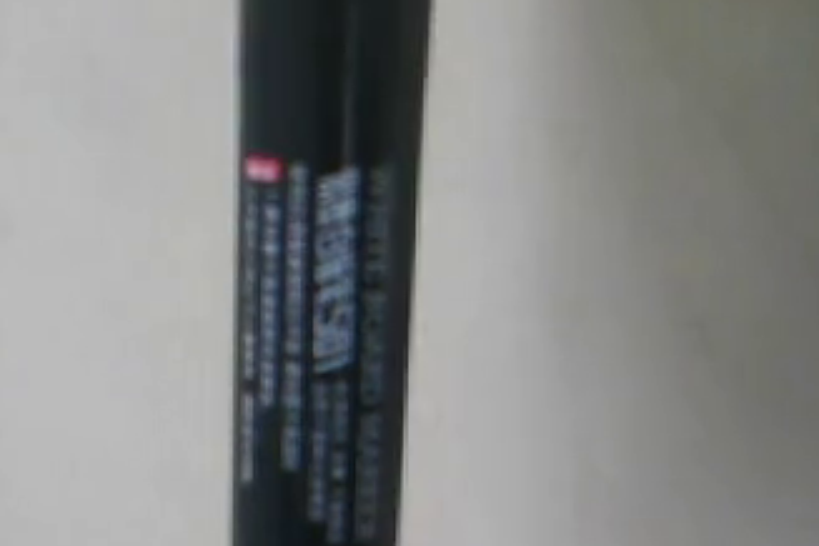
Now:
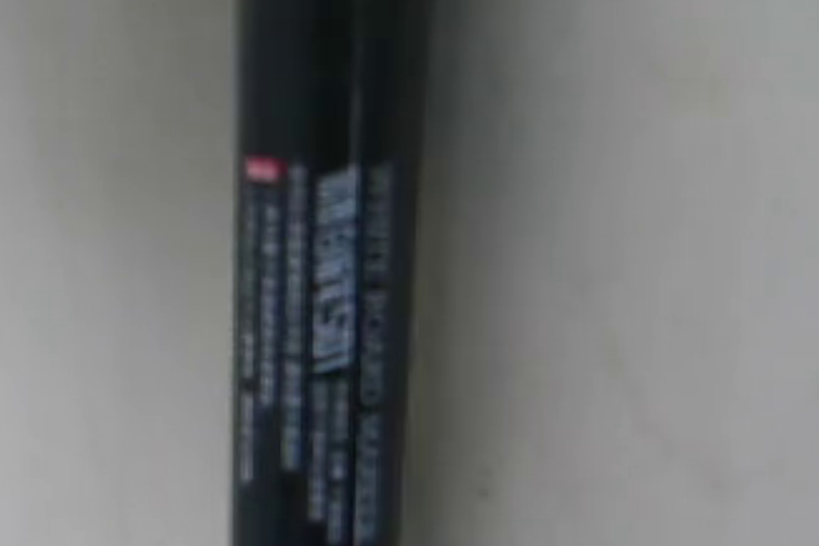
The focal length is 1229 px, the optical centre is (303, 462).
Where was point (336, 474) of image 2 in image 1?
moved
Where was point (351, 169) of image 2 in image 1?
moved
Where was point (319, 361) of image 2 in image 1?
moved
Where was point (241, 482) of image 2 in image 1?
moved
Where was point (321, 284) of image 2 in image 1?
moved
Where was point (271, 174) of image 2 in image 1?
moved
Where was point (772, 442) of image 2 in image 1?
out of view
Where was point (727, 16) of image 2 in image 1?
out of view
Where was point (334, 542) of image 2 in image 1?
moved
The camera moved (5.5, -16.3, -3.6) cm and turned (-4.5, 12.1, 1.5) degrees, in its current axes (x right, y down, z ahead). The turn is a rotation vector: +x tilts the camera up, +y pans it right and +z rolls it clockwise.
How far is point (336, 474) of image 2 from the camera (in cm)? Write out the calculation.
Match in image 1: it moved, so can't triangulate
Estimated depth ≈ 8.7 cm
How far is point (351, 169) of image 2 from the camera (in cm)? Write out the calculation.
Match in image 1: it moved, so can't triangulate
Estimated depth ≈ 8.0 cm
